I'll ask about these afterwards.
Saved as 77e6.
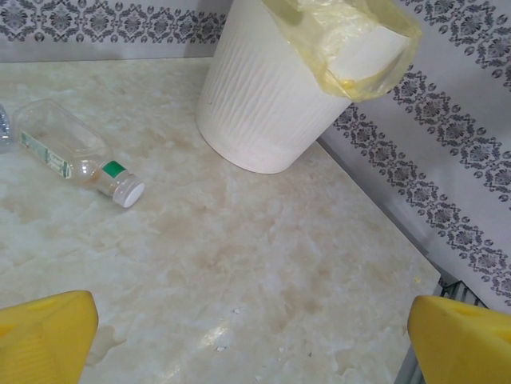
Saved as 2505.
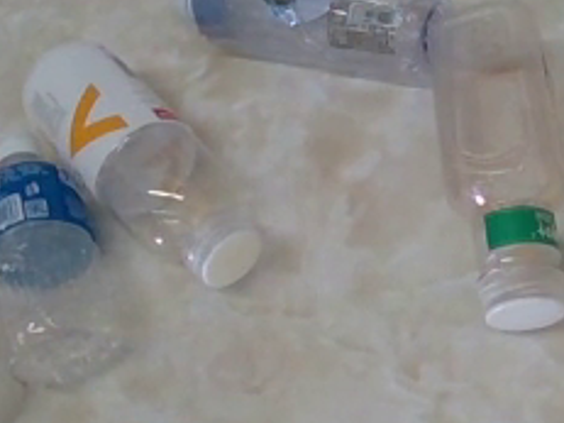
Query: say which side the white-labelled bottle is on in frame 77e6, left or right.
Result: left
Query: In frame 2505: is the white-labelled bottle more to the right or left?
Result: left
